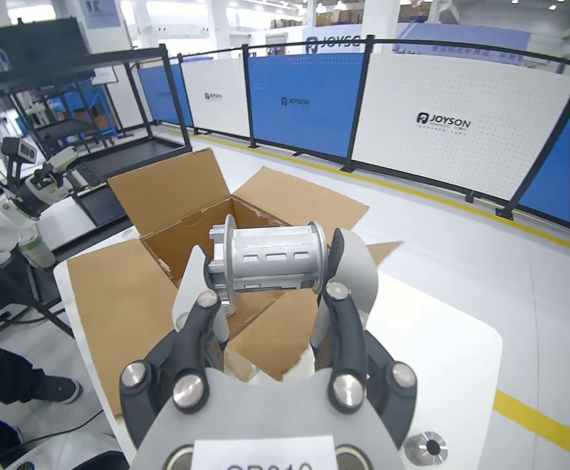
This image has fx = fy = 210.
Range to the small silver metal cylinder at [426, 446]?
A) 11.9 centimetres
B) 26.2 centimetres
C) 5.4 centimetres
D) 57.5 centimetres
B) 26.2 centimetres
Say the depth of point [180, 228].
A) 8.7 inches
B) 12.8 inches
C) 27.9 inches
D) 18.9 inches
D) 18.9 inches
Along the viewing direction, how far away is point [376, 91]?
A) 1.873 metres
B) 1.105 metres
A) 1.873 metres
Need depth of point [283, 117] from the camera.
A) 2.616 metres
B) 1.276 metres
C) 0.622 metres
A) 2.616 metres
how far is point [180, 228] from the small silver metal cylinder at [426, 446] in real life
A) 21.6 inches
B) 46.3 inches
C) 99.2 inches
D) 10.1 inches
A) 21.6 inches
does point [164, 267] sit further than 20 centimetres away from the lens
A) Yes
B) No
A) Yes
